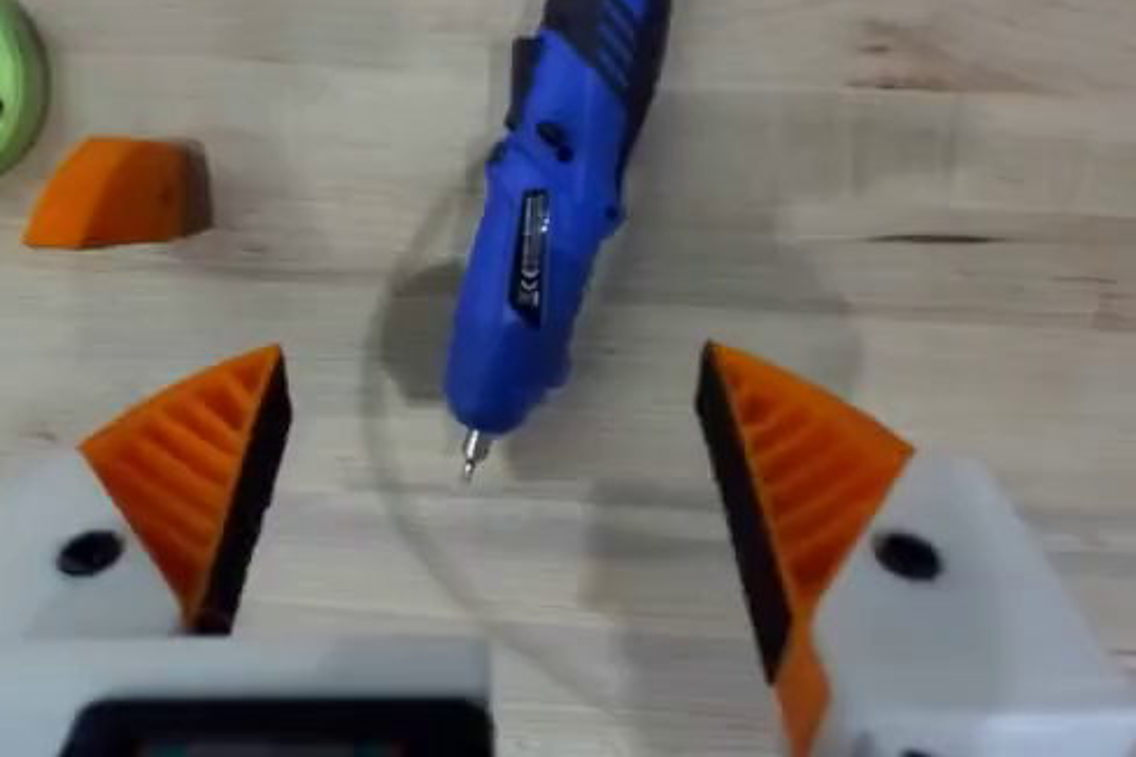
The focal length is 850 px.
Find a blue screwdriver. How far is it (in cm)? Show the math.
Position in the image: (587, 66)
Endpoints: (488, 182), (622, 211)
Size in pixels = √((622 - 488)² + (211 - 182)²) = 137 px
Physical size ≈ 5.2 cm
Depth = focal length · physical size / size in pixels = 850 · 5.2 / 137 = 32.3 cm
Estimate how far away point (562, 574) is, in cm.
37.4
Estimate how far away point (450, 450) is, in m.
0.369
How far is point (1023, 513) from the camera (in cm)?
36.0
